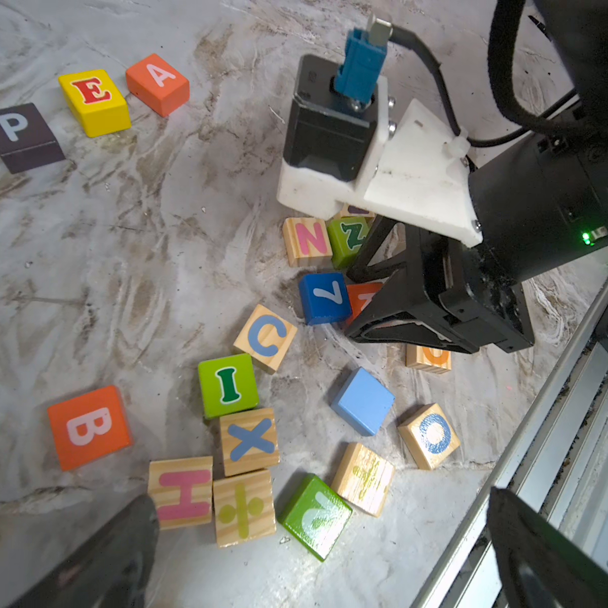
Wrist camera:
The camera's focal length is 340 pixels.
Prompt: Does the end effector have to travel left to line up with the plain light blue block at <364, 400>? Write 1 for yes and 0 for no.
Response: 0

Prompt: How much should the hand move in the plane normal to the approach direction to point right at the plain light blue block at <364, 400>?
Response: right by 2.4 centimeters, down by 5.4 centimeters

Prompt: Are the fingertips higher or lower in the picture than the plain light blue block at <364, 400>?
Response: lower

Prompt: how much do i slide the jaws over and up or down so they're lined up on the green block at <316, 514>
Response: left by 0.5 centimeters, down by 8.5 centimeters

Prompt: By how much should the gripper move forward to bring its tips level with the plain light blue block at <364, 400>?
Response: approx. 10.8 centimeters

